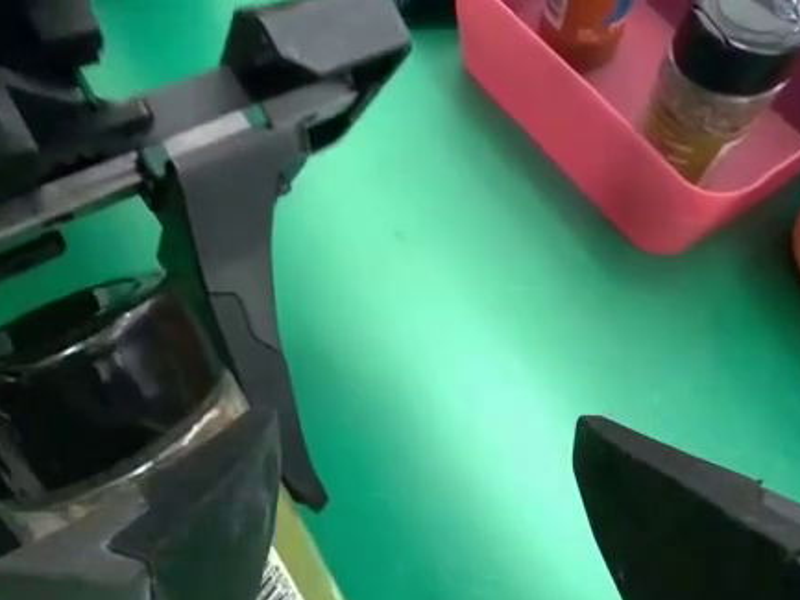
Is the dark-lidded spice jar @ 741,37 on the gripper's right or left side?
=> Right
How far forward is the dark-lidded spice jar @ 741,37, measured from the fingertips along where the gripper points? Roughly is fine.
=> About 0.17 m
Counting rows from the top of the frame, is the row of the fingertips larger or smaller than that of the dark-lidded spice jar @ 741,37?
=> Larger
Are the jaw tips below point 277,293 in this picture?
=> Yes
